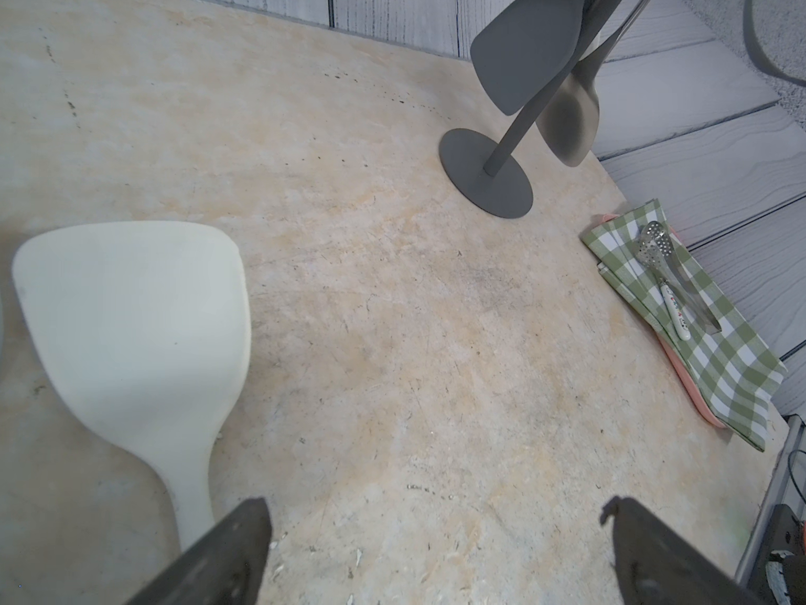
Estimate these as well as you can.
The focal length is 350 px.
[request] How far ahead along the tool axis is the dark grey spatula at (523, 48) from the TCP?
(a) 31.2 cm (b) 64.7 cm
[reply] a
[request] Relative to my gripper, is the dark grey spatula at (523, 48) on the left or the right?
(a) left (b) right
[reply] b
